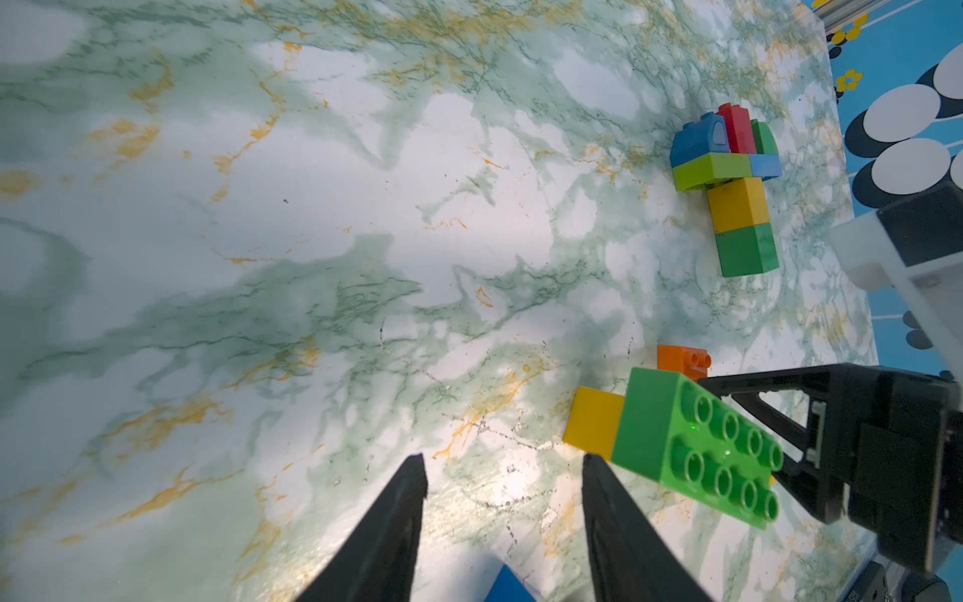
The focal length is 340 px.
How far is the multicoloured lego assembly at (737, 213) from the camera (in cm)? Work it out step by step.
Physical size ≈ 12.9 cm
Edge pixels: (713, 113), (753, 274)
Size in pixels = √((753 - 713)² + (274 - 113)²) = 166 px
Depth = focal length · physical size / size in pixels = 340 · 12.9 / 166 = 26.4 cm
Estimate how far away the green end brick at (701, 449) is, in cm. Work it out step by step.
Physical size ≈ 3.0 cm
Edge pixels: (682, 493), (723, 402)
Size in pixels = √((723 - 682)² + (493 - 402)²) = 100 px
Depth = focal length · physical size / size in pixels = 340 · 3.0 / 100 = 10.2 cm
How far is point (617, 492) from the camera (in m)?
0.077
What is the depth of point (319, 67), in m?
0.152
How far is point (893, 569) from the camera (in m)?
0.441
